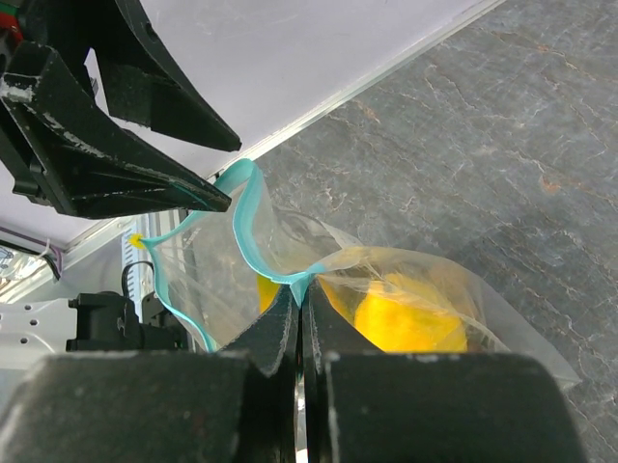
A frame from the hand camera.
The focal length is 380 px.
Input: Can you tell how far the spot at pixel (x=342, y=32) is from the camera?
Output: Around 540 millimetres
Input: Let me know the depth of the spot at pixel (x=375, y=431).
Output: Around 30 millimetres
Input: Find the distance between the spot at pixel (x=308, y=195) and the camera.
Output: Around 509 millimetres
